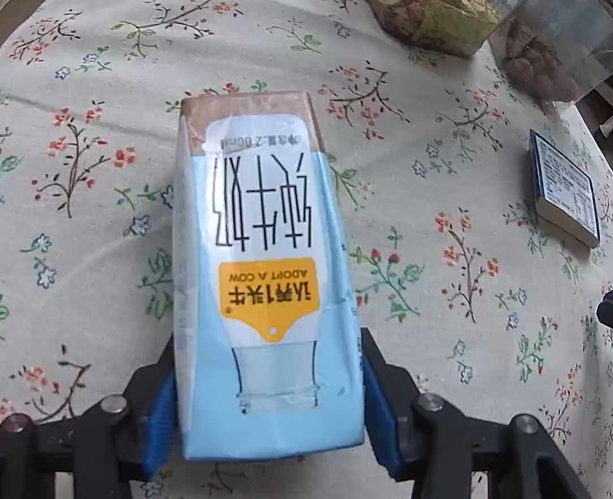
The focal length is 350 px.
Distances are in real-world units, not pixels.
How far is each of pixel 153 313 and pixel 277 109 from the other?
8.8cm

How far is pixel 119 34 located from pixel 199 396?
19.3 cm

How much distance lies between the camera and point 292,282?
0.088m

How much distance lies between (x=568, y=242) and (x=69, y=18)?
37.9 cm

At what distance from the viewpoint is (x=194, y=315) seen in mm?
82

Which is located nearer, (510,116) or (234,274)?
(234,274)

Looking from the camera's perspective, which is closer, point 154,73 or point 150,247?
point 150,247

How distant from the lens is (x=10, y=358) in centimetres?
9.8

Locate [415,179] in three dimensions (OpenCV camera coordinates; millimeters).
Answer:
(58, -37, 175)

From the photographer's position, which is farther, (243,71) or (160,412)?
(243,71)

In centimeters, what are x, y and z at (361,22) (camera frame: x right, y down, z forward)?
(4.2, -15.5, 20.2)

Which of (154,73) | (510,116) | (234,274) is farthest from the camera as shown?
(510,116)

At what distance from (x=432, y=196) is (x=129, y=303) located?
15.4 centimetres

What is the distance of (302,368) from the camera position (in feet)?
0.273

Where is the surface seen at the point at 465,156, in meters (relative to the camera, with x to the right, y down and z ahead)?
(0.099, -0.057, 0.194)

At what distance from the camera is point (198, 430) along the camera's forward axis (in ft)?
0.245

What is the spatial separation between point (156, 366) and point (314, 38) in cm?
19.3

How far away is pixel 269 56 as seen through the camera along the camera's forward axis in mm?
170

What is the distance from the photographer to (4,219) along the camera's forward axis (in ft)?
0.364

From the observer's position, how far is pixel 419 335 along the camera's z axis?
15.3 centimetres

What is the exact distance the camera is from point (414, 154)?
0.180 meters

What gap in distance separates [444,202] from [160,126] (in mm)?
149

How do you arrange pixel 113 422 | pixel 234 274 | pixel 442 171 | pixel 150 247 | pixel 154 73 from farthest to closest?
pixel 442 171
pixel 154 73
pixel 150 247
pixel 234 274
pixel 113 422
